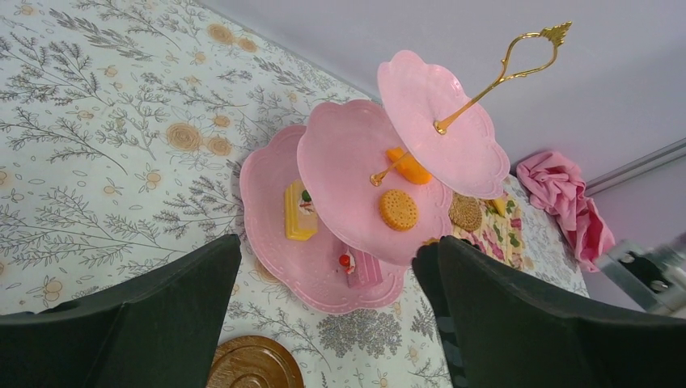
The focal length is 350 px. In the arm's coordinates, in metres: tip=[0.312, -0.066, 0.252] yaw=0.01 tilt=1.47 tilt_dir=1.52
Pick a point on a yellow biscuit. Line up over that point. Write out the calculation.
Yellow biscuit: at (396, 204)
Going straight down, the gripper lands at: (206, 340)
Error right in the image ≈ 0.143 m
Error up in the image ≈ 0.135 m
Image right, in the arm's axes = (cos(yaw), sin(yaw)) = (cos(0.01), sin(0.01)) = (1.000, 0.010)
Image up, in the arm's axes = (-sin(yaw), cos(yaw)) = (-0.010, 1.000)
Move = error right × image right + error up × image up = 0.143 × (1.000, 0.010) + 0.135 × (-0.010, 1.000) = (0.142, 0.136) m
Target = tip + move = (0.312, -0.066) + (0.142, 0.136) = (0.454, 0.070) m
Length of the move = √(0.142² + 0.136²) = 0.197 m
Lined up already (within 0.02 m)? 0.197 ≥ 0.02, so no
